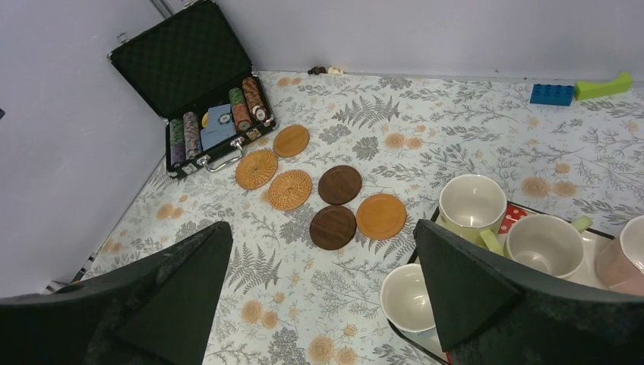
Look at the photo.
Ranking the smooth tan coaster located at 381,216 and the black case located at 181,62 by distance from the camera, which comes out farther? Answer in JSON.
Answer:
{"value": "black case"}
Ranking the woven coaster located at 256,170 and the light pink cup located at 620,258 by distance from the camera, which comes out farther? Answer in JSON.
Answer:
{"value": "woven coaster"}
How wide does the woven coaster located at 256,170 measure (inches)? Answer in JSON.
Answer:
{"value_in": 4.2}
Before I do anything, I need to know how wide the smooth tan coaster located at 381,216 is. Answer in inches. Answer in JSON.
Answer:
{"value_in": 3.5}
